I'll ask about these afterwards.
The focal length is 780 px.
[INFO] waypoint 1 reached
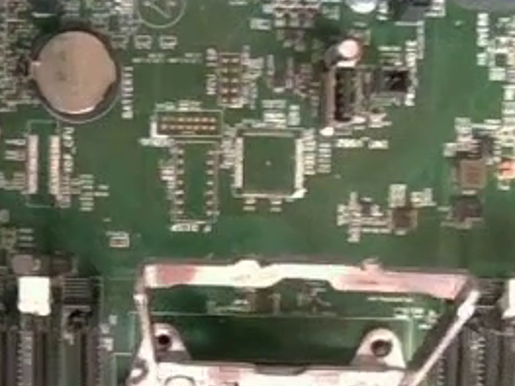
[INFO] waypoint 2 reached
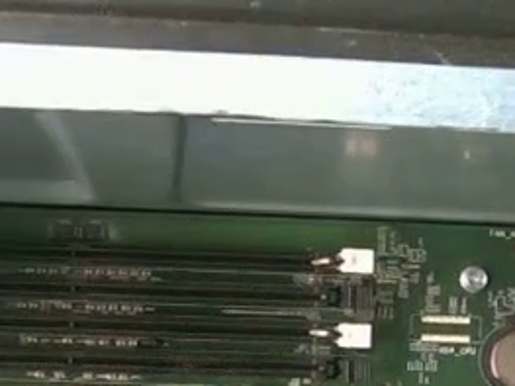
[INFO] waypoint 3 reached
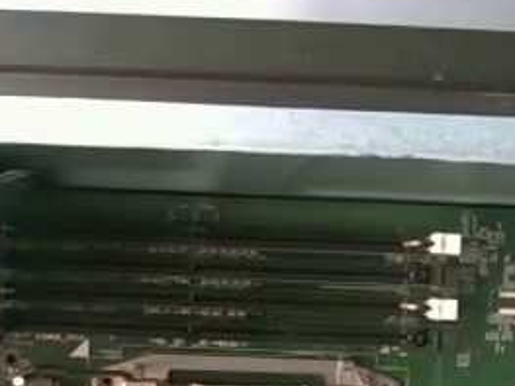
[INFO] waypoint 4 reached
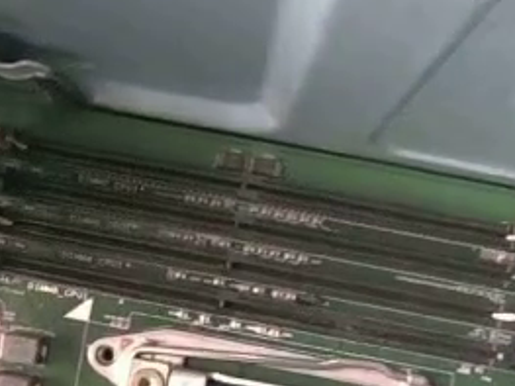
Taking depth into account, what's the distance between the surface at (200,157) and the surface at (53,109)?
1.6 inches.
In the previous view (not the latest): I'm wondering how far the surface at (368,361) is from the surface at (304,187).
2.5 inches.
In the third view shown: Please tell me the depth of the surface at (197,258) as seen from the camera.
10.2 inches.
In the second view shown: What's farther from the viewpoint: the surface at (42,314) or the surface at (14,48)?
The surface at (42,314).
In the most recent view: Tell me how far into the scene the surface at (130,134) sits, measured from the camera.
8.3 inches.
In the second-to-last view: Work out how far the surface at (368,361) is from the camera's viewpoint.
10.3 inches.
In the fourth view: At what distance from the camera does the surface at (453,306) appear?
8.0 inches.
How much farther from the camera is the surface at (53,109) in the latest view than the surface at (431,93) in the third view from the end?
4.8 inches.
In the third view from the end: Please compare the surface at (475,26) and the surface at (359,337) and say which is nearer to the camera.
The surface at (475,26).
